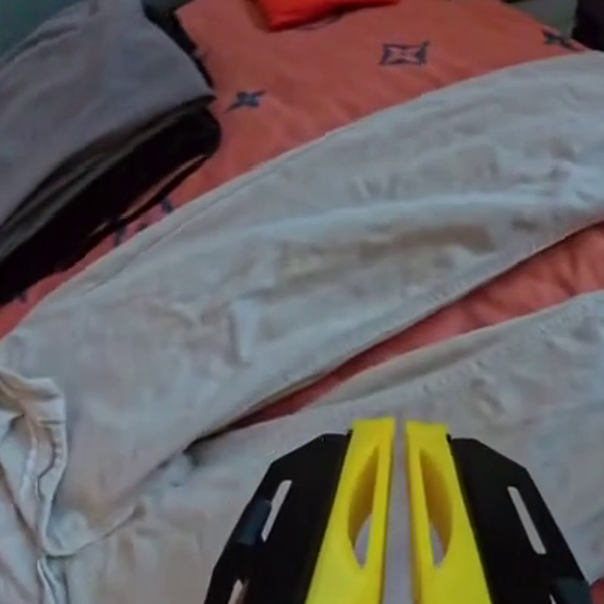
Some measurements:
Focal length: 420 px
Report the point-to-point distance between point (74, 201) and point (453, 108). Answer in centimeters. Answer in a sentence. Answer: The vector from point (74, 201) to point (453, 108) has a length of 46.5 cm.
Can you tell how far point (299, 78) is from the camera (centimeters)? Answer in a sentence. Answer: Point (299, 78) is at a depth of 58.4 cm.
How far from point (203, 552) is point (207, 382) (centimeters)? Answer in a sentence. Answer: The distance separating point (207, 382) and point (203, 552) is roughly 14.2 cm.
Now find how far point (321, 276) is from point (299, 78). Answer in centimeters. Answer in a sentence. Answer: The Euclidean distance from point (299, 78) to point (321, 276) measures 36.5 cm.
